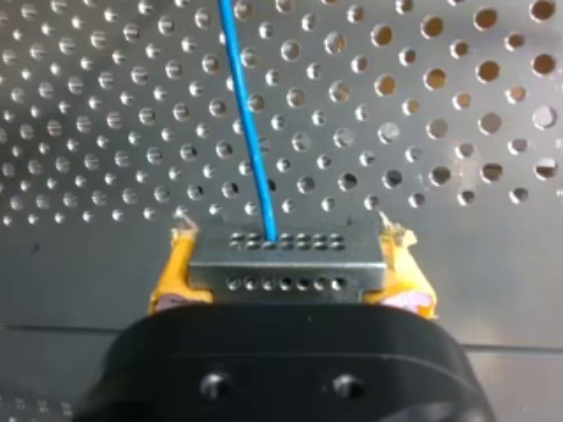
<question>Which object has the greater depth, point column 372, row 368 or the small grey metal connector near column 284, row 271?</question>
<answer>small grey metal connector near column 284, row 271</answer>
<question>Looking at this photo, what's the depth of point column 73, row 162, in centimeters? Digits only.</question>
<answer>29.0</answer>
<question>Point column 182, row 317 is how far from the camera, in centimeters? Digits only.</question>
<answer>8.5</answer>
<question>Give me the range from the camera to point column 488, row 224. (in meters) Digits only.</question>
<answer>0.222</answer>
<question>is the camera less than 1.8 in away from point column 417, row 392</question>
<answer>no</answer>
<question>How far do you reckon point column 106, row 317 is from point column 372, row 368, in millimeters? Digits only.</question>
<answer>264</answer>
